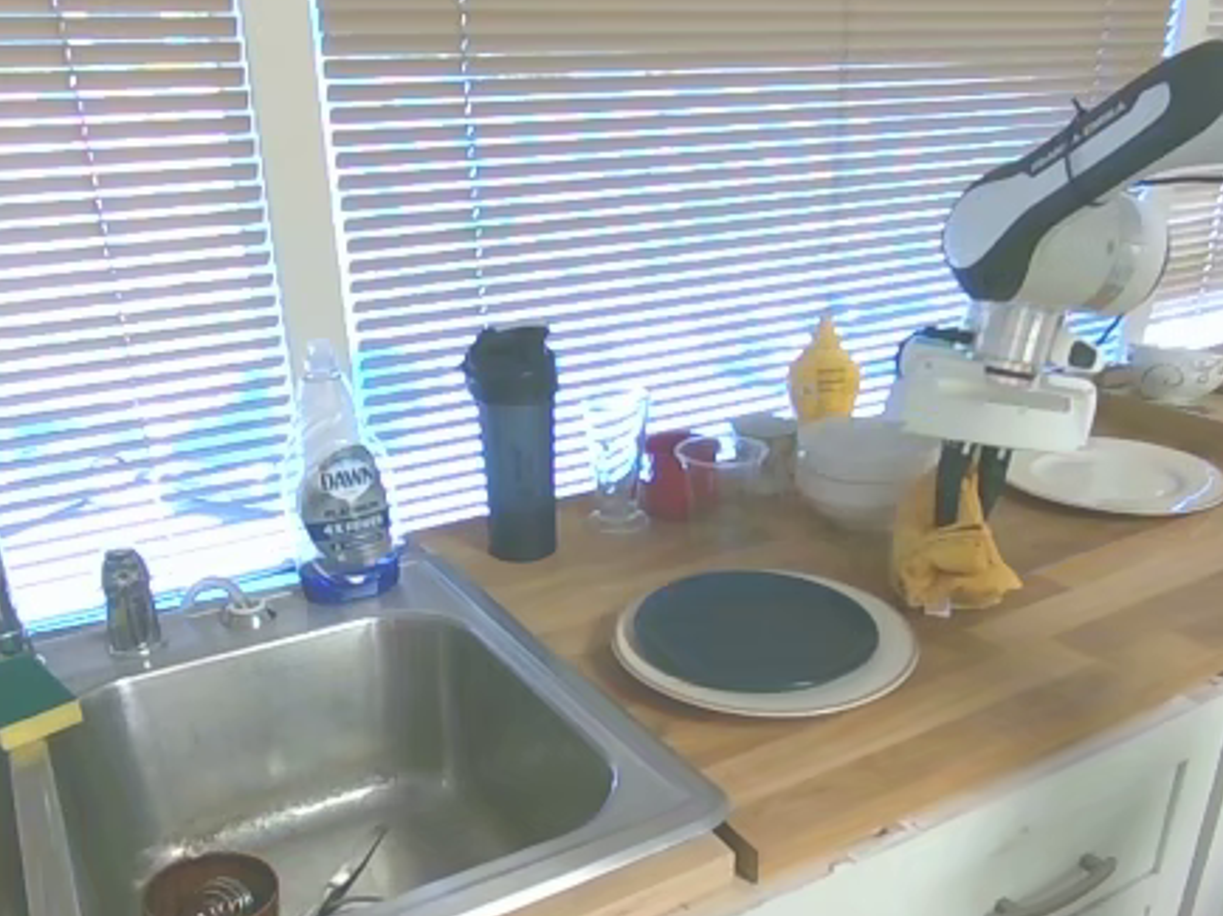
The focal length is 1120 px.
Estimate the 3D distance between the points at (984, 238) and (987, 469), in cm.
25.6
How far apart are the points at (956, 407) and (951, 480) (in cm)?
7.3
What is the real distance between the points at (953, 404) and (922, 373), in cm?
4.4
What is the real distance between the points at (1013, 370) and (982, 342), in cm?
3.8
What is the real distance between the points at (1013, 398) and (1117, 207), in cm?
19.9
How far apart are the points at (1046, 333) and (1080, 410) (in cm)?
9.8
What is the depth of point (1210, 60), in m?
0.701
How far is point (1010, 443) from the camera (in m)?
1.037
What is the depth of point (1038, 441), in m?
1.033
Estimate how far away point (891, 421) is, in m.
1.007
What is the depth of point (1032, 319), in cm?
96.5
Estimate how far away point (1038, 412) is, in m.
1.023
